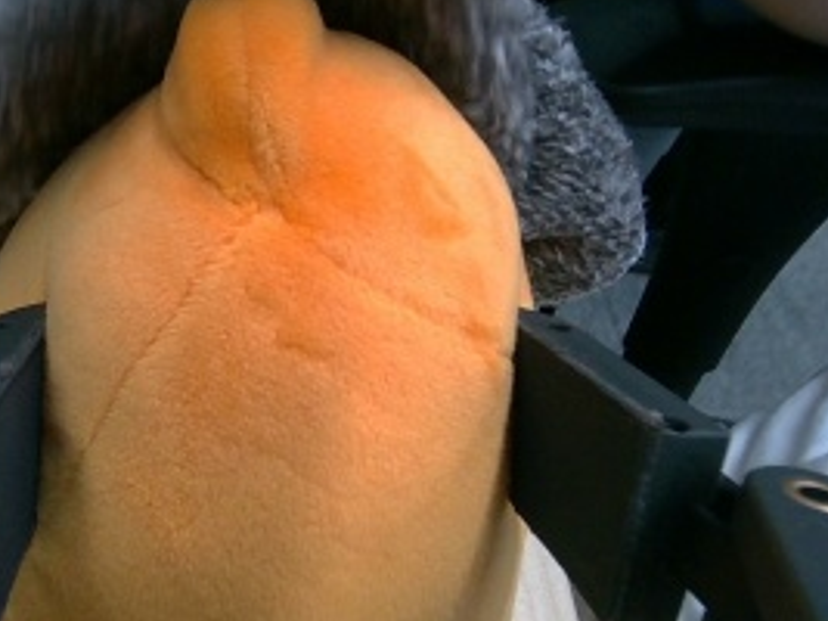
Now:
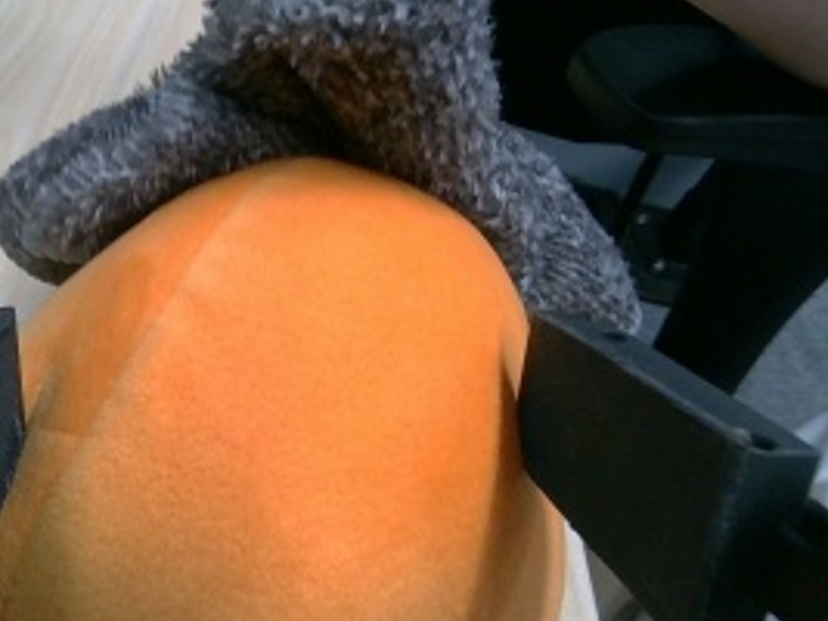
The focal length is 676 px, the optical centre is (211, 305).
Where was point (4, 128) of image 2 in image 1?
out of view
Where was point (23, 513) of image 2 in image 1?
out of view
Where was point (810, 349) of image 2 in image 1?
[792, 307]
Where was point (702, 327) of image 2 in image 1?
[682, 301]
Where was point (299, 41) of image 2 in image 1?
moved
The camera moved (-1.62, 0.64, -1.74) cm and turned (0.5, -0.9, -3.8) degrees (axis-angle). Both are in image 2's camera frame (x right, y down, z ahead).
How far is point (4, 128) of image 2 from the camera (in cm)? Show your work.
Match in image 1: out of view, so can't triangulate
Estimated depth ≈ 30.7 cm
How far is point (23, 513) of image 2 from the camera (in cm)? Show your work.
Match in image 1: out of view, so can't triangulate
Estimated depth ≈ 8.6 cm
